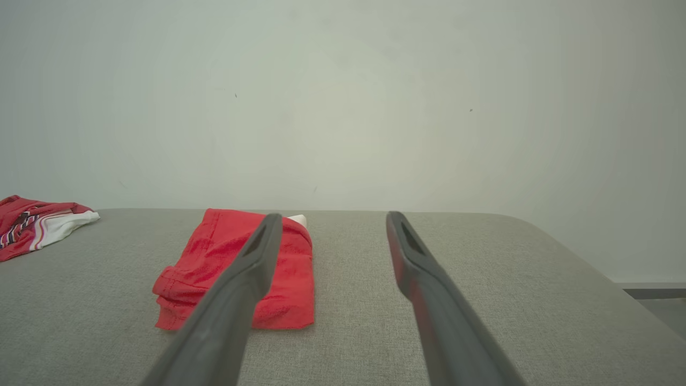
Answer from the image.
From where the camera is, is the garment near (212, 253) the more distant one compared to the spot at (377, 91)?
no
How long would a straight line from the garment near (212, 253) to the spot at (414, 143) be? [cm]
53.0
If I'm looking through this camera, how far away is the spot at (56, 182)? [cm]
79.4
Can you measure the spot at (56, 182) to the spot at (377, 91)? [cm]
102.8
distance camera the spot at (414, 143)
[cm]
65.2
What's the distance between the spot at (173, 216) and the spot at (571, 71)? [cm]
92.1
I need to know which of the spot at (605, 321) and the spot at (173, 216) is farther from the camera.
spot at (173, 216)
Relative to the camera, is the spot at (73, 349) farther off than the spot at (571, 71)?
no
